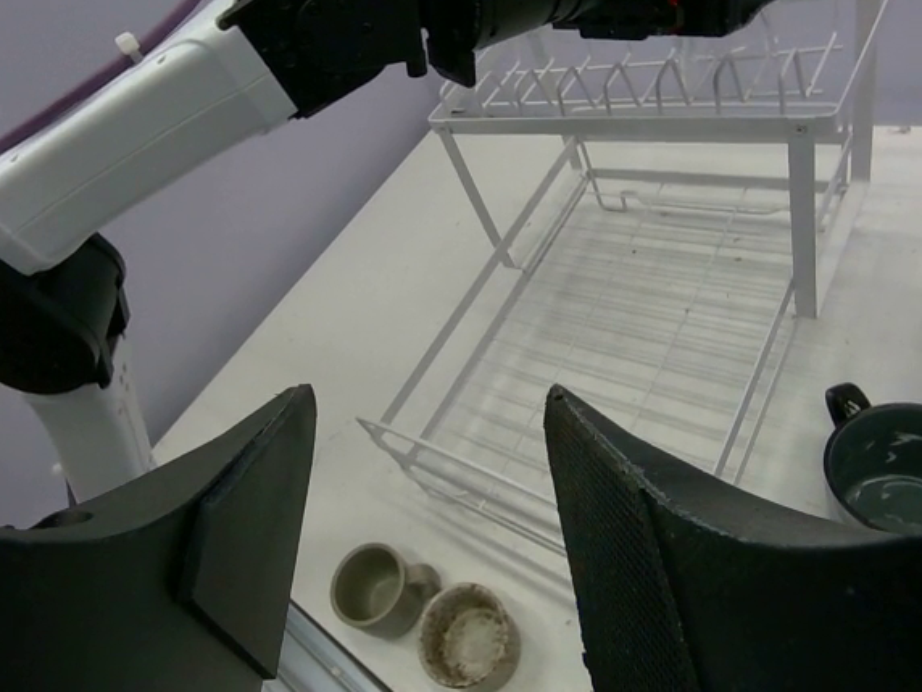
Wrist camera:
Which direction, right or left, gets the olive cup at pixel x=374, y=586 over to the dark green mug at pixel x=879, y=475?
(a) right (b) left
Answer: a
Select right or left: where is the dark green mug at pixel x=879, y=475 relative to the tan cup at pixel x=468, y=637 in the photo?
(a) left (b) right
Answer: b
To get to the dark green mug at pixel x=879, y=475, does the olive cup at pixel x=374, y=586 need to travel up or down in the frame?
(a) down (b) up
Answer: b
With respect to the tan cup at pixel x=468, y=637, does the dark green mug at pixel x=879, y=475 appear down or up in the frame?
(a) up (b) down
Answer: a
